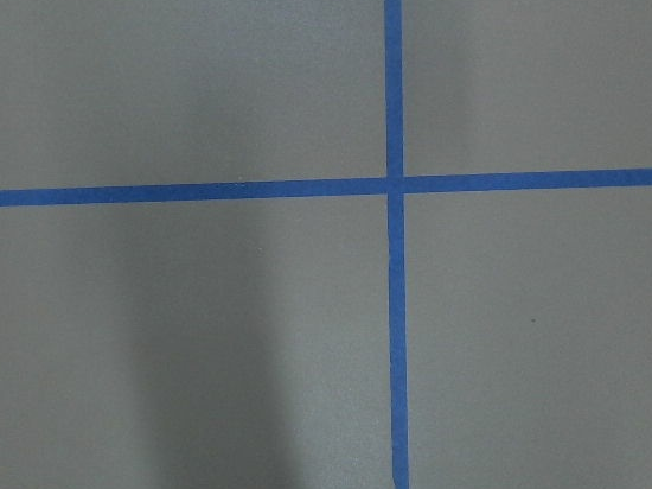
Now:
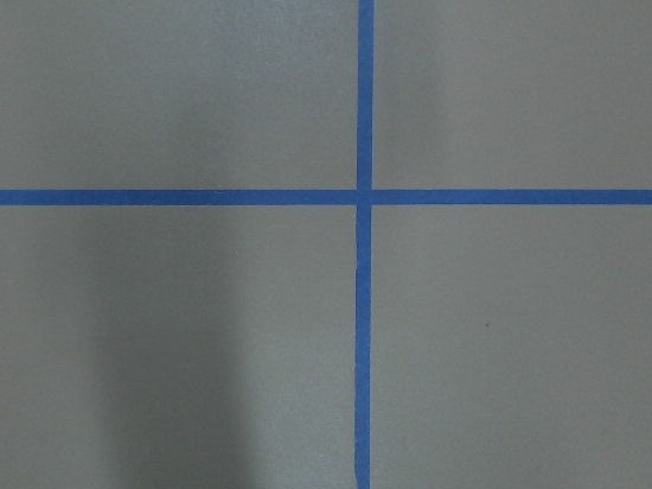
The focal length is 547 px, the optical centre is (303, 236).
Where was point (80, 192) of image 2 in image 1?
[94, 190]
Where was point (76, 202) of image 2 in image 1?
[91, 200]
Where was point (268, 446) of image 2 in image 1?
[300, 450]
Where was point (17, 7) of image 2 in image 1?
out of view
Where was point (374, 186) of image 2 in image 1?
[405, 174]
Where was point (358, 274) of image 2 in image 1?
[391, 268]
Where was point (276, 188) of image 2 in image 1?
[300, 178]
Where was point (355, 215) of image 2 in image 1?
[386, 205]
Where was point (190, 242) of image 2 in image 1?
[211, 239]
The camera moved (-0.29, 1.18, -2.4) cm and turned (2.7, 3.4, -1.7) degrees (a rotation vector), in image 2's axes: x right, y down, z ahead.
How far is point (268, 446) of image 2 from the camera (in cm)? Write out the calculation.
Same point in image 1: (300, 450)
Lens distortion: small
Corrected for the turn = (300, 450) rotated by (-2.7, -3.4, 1.7) degrees = (260, 480)
Shift in y = 480 - 446 = 34 px
Pixels from centre = 480 - 236 = 244 px
Depth = (focal length × move down - pixels from centre × move ahead) / shift = (547 × 1.18 - 244 × (-2.4)) / 34 = (645.46 - (-585.6)) / 34 = 1231.06 / 34 = 36.2 cm
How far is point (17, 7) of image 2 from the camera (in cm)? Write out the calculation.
Same point in image 1: out of view, so can't triangulate
Estimated depth ≈ 35.1 cm
